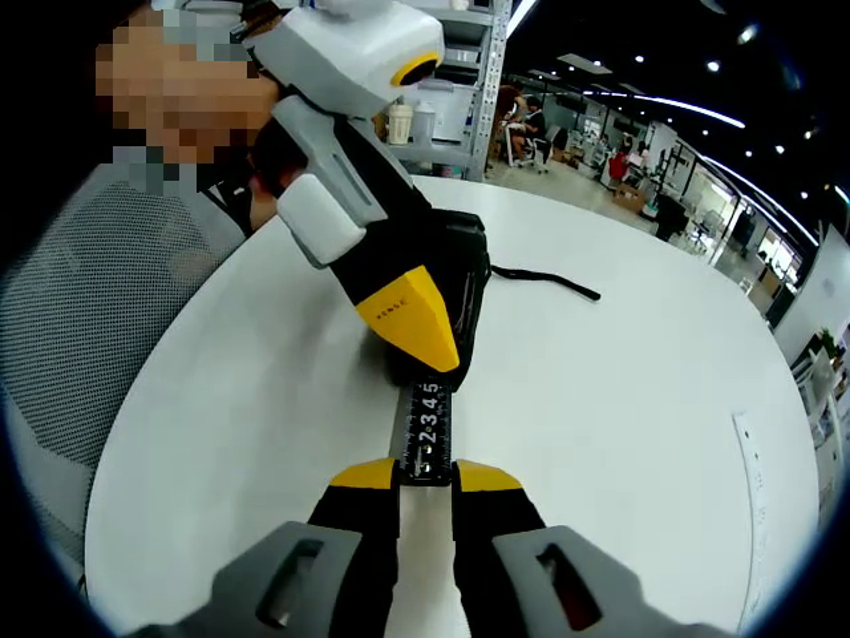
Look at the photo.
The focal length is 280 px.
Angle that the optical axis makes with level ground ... 44 degrees
